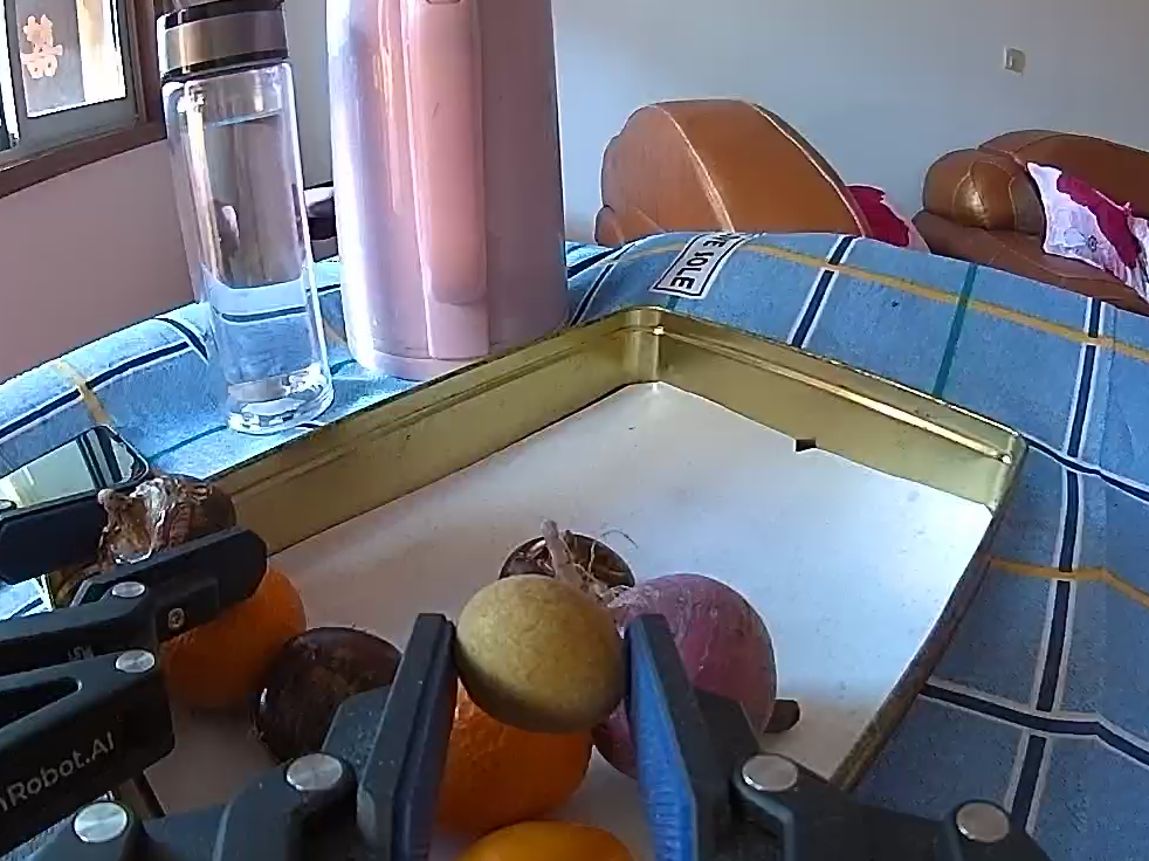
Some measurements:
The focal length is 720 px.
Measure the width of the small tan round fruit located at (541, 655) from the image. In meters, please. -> 0.025 meters.
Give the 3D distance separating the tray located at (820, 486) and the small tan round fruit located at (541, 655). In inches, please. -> 8.0 inches.
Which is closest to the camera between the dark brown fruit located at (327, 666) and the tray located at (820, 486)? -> The dark brown fruit.
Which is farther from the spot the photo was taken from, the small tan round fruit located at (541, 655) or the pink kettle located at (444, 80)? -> The pink kettle.
